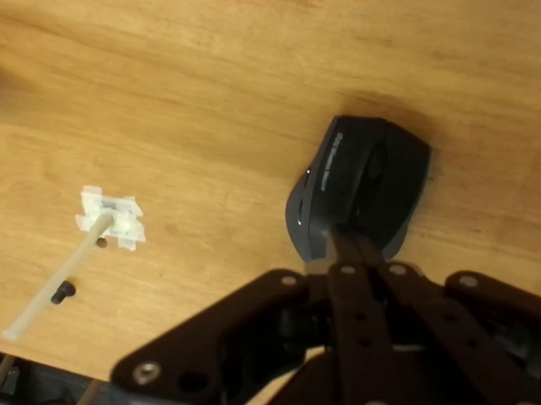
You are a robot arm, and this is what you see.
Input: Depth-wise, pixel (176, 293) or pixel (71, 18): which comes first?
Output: Pixel (71, 18)
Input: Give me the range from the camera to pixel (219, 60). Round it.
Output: Around 0.22 m
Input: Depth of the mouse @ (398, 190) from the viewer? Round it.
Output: Around 0.21 m
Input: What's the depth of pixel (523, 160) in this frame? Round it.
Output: Around 0.22 m
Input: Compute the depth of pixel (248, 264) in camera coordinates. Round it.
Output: Around 0.28 m
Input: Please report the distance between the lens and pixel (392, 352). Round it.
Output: Around 0.09 m
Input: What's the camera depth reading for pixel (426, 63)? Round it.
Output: Around 0.21 m
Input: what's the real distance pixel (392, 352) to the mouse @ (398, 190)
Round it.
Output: Around 0.13 m
